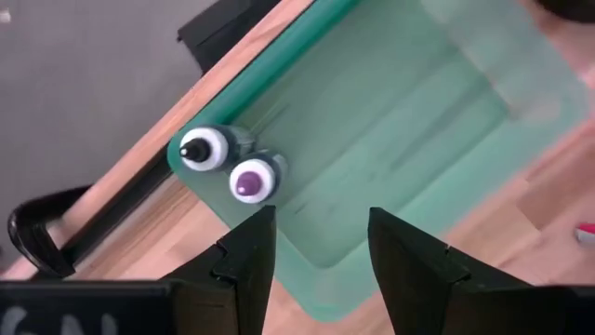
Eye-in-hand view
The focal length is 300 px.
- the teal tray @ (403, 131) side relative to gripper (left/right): right
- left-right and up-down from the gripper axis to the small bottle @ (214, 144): left: 2.5 inches, up: 0.2 inches
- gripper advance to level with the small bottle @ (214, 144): 3.4 inches
